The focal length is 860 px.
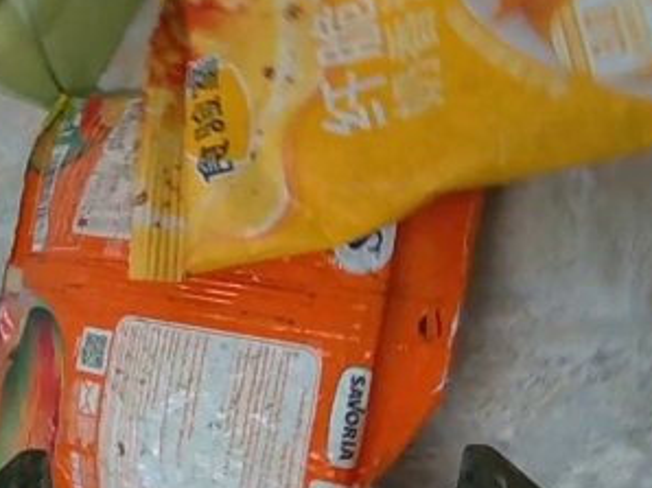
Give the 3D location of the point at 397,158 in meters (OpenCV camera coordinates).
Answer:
(0.015, -0.018, 0.185)

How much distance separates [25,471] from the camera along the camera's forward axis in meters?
0.09

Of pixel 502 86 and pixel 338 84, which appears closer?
pixel 502 86

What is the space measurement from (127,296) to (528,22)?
0.12 m

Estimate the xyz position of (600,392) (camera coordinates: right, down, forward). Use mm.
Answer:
(55, 30, 183)

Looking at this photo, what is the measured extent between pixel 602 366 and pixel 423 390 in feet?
0.12

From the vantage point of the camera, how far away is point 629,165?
187 mm

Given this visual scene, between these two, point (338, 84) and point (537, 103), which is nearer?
point (537, 103)

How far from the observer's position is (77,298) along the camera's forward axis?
9.47 inches

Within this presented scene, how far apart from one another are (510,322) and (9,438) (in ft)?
0.50

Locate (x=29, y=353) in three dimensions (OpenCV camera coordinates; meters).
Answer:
(-0.089, 0.033, 0.252)

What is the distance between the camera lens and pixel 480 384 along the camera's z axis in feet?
0.65

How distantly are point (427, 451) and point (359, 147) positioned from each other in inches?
2.82

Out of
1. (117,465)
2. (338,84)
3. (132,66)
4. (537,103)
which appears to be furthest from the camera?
(132,66)

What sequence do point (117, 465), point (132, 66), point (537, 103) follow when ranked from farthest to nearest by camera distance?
point (132, 66) > point (117, 465) > point (537, 103)

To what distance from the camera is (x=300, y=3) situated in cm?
20.5

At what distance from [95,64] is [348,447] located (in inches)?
6.79

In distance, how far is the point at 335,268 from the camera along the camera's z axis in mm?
202

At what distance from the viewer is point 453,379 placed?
0.665 feet

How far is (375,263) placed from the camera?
0.20 meters

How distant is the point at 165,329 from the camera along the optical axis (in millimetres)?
219

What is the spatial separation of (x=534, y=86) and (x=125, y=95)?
0.15 m

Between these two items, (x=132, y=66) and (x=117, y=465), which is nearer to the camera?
(x=117, y=465)
